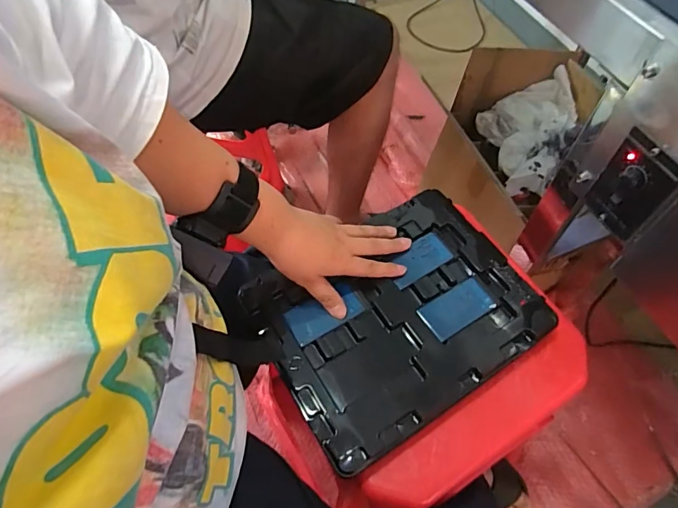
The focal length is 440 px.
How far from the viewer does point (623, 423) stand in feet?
2.760

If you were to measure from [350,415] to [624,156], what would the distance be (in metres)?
0.340

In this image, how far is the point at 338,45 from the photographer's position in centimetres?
69.9

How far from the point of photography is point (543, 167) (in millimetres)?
814

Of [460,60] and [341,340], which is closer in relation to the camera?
[341,340]

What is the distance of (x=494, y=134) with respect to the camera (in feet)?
3.013

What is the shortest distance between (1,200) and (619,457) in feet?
3.303

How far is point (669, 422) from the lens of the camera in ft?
2.724

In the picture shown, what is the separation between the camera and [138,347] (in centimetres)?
22.5

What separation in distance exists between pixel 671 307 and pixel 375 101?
594 millimetres

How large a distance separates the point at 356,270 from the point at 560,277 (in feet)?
2.049

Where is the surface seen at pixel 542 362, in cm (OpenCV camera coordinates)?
(21.9, 11.6, 46.1)

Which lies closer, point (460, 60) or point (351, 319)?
point (351, 319)

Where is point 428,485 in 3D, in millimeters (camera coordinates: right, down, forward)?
(85, 216, 409)

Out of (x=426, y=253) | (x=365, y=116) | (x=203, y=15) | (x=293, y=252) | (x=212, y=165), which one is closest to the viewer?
(x=212, y=165)

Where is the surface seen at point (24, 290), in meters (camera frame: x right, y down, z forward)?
(-0.108, 0.013, 0.159)

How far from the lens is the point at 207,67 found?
60.1 centimetres

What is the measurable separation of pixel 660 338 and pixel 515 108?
1.992 ft

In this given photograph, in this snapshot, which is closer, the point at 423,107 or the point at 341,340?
the point at 341,340

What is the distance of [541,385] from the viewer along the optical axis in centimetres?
45.4

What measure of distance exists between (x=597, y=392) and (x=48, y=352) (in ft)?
3.237

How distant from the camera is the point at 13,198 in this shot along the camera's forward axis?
15.1cm

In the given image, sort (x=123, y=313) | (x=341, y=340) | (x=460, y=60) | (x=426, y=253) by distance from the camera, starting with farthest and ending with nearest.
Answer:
(x=460, y=60), (x=426, y=253), (x=341, y=340), (x=123, y=313)
